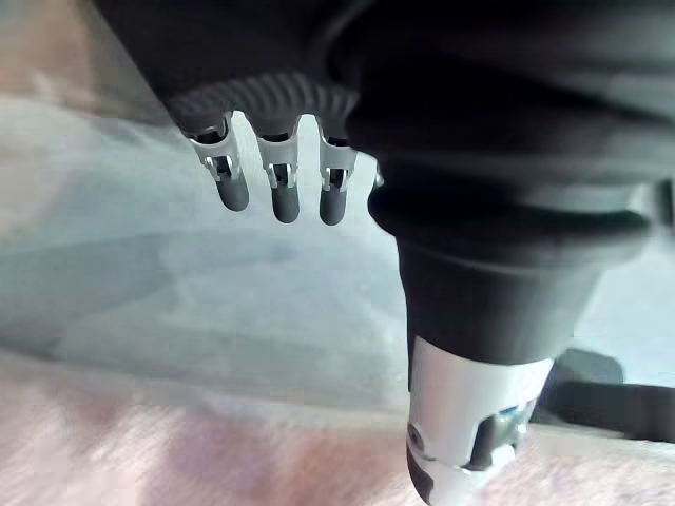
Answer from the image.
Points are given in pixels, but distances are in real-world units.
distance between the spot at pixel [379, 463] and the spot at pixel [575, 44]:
17.1 centimetres
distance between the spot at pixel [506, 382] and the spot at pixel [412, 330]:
2.1 centimetres
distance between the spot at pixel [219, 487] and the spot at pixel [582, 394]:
19.1 centimetres
